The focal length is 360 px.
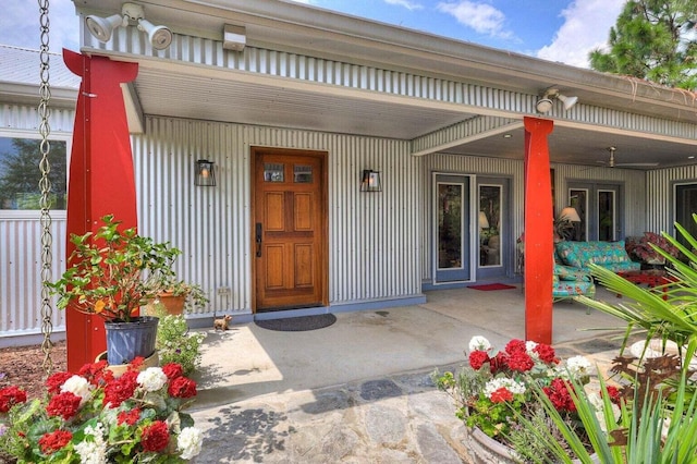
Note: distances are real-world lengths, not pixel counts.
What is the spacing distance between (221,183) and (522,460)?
4182 mm

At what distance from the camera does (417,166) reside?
226 inches

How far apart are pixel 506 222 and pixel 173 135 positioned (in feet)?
20.3

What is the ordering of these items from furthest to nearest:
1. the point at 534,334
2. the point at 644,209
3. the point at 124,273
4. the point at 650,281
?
1. the point at 644,209
2. the point at 650,281
3. the point at 534,334
4. the point at 124,273

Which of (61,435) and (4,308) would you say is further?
(4,308)

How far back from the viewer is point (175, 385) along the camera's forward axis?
4.83ft

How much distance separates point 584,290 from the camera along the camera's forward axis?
17.4 feet

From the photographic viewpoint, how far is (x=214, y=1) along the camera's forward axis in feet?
7.03

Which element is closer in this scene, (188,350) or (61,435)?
(61,435)

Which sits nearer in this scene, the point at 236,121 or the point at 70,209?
the point at 70,209

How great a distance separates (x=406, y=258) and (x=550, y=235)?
2.38 m

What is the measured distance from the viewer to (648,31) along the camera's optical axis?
27.8ft

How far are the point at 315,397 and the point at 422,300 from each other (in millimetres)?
3411

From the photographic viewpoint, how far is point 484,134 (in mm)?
4297

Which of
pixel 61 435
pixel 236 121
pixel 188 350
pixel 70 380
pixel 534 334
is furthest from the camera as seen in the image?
pixel 236 121

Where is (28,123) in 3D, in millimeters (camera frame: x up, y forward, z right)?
(1114, 3699, -3286)

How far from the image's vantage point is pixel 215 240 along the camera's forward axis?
453 centimetres

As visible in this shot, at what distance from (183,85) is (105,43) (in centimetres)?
121

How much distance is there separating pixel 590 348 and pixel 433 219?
137 inches

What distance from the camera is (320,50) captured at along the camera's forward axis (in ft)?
8.67

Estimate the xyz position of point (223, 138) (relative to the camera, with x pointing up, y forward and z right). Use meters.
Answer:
(1.18, 4.57, -1.58)

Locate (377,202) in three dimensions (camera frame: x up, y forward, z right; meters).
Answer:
(0.45, 5.45, 0.44)

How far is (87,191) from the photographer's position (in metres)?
2.15
